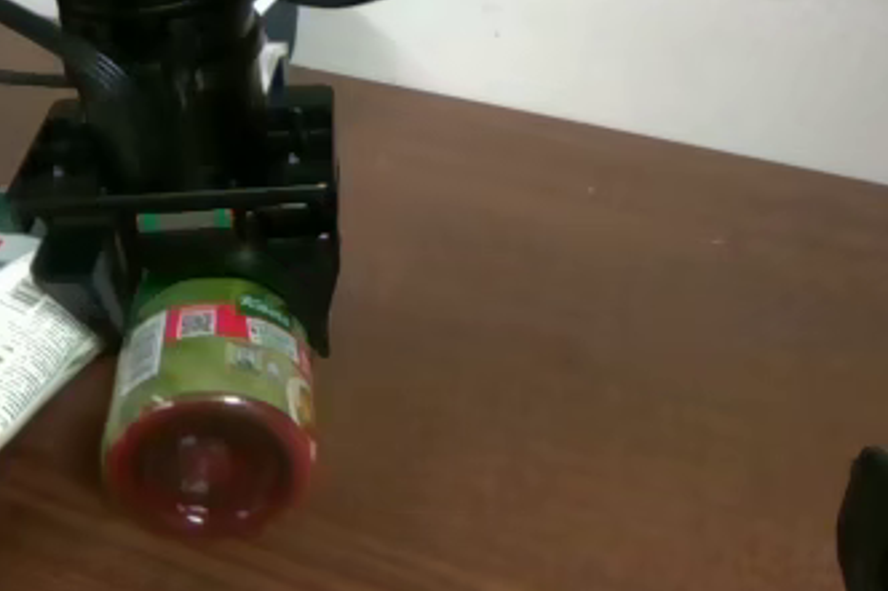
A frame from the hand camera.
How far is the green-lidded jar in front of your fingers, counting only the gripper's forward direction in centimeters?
Something like 11.4 cm.

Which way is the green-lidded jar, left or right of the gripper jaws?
Left!

